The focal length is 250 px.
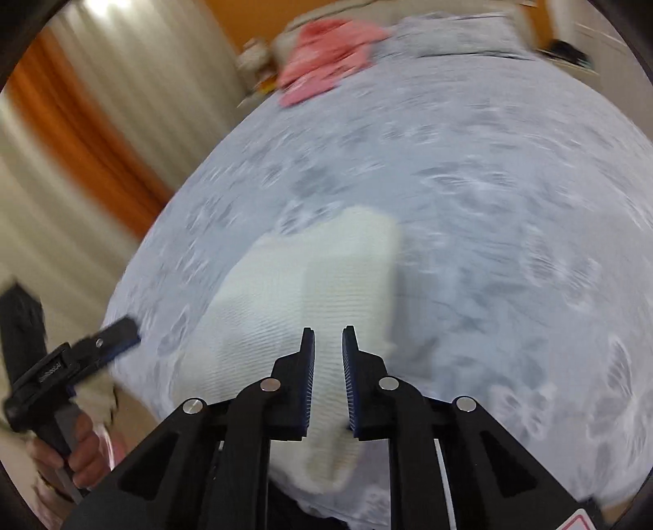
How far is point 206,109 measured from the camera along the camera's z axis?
1461mm

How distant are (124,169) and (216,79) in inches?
44.78

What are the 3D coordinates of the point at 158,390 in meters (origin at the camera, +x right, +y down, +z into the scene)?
(-0.289, 0.200, 0.331)

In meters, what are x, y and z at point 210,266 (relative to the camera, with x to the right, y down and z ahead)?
(-0.221, -0.016, 0.447)

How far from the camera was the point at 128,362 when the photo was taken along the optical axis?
0.408 metres

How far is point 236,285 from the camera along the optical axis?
0.276 m

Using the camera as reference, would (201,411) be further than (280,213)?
No

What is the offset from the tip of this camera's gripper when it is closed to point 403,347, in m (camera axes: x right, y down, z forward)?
(0.075, 0.036, 0.106)

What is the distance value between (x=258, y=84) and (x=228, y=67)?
345 millimetres

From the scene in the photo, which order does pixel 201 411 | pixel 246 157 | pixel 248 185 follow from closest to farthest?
1. pixel 201 411
2. pixel 248 185
3. pixel 246 157

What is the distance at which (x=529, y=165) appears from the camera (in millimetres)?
287

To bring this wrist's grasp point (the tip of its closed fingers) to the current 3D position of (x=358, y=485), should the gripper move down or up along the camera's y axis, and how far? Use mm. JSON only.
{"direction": "down", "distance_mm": 161}

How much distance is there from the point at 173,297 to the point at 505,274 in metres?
0.554

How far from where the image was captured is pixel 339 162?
1.549 feet

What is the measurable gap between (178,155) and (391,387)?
1.822 meters

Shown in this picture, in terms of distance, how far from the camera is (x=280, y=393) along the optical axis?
76mm

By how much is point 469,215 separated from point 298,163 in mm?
395

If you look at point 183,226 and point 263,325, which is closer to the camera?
point 263,325

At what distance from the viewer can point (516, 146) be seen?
319 millimetres

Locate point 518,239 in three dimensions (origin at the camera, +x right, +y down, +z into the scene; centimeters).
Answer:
(23.0, -4.1, 23.9)

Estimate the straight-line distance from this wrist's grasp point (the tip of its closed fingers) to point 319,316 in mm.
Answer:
79

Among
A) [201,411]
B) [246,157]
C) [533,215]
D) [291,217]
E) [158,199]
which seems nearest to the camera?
[201,411]

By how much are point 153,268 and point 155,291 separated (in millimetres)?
112

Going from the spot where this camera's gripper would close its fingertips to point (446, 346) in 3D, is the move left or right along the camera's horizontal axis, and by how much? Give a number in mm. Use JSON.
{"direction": "right", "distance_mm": 114}

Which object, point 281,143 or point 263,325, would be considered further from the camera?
point 281,143

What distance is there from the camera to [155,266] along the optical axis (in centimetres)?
56.7

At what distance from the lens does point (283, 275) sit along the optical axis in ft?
0.826
